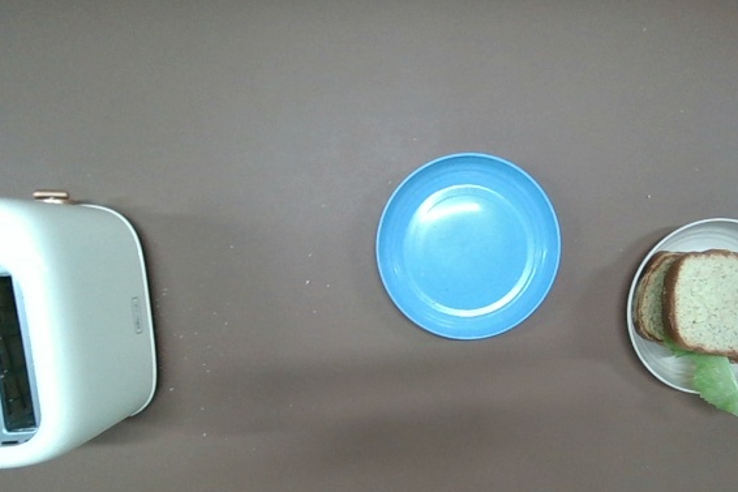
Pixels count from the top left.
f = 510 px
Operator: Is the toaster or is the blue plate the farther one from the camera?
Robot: the blue plate
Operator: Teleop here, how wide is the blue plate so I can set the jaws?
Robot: 19.7 cm
